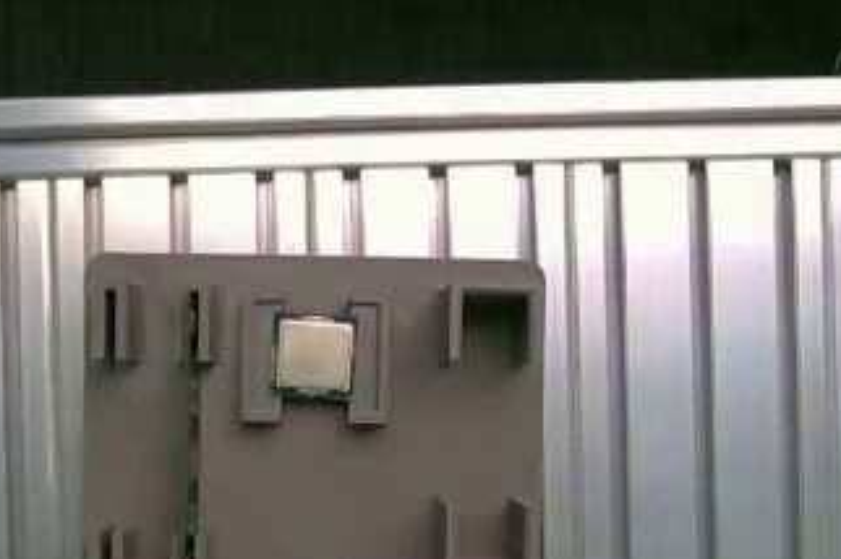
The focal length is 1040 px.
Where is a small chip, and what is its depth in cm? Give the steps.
Pixel: (314, 343)
Opposite edges: (314, 317), (314, 395)
Size in the image = 395 - 317 = 78 px
Real size ≈ 3.4 cm
Distance from the camera = focal length · real size / size in the image = 1040 · 3.4 / 78 = 45.3 cm
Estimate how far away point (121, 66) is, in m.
1.30
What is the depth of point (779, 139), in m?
0.47
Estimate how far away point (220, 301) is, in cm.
46.1
